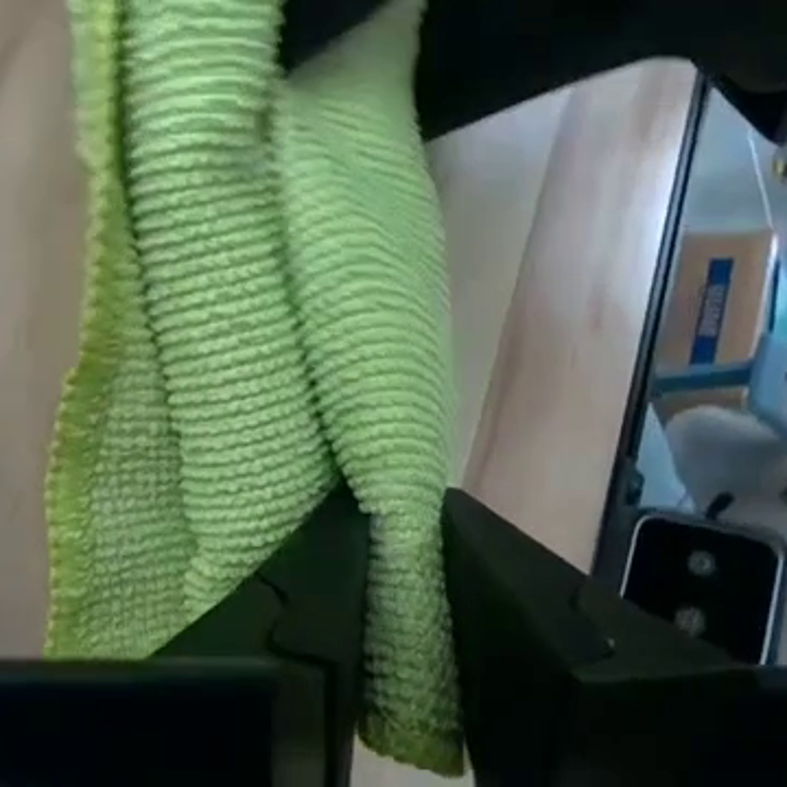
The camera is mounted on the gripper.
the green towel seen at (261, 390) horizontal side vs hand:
left
